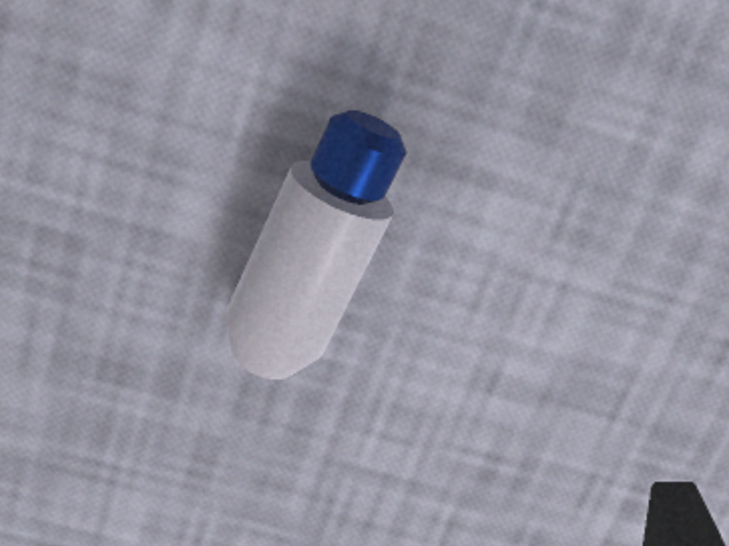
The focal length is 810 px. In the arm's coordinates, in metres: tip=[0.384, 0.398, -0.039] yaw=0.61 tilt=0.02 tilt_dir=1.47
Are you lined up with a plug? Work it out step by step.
Plug: pixel (314, 247)
Going straight down, the gripper lands at: (338, 310)
Error right in the image ≈ -0.004 m
Error up in the image ≈ 0.024 m
Image right, in the arm's axes = (cos(yaw), sin(yaw)) = (cos(0.61), sin(0.61)) = (0.820, 0.573)
Image up, in the arm's axes = (-sin(yaw), cos(yaw)) = (-0.573, 0.820)
Move = error right × image right + error up × image up = -0.004 × (0.820, 0.573) + 0.024 × (-0.573, 0.820) = (-0.017, 0.017) m
Target = tip + move = (0.384, 0.398) + (-0.017, 0.017) = (0.367, 0.415) m
Length of the move = √((-0.017)² + 0.017²) = 0.024 m
Lined up (within 0.02 m)? 0.024 ≥ 0.02, so no
